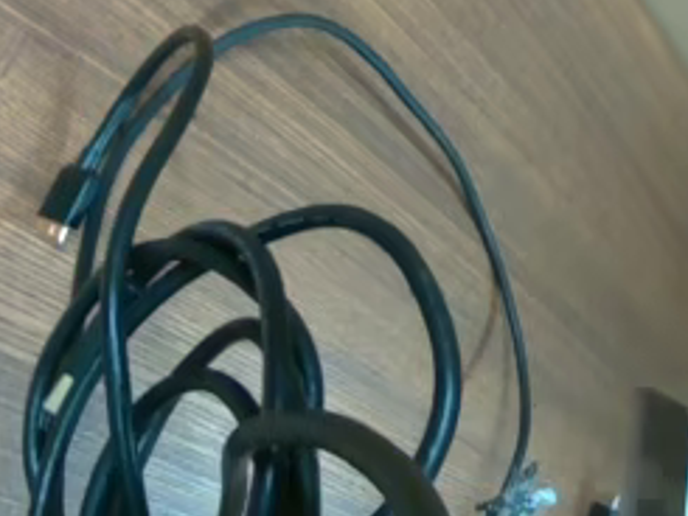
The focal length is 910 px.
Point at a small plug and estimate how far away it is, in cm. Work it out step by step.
Position in the image: (65, 203)
Edge pixels: (49, 235), (86, 169)
Span in pixels = √((86 − 49)² + (235 − 169)²) = 76 px
Actual span ≈ 2.7 cm
Distance = focal length × actual span ÷ span in pixels = 910 × 2.7 ÷ 76 = 32.3 cm
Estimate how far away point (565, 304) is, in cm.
56.9
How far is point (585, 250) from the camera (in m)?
0.584
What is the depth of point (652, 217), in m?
0.649
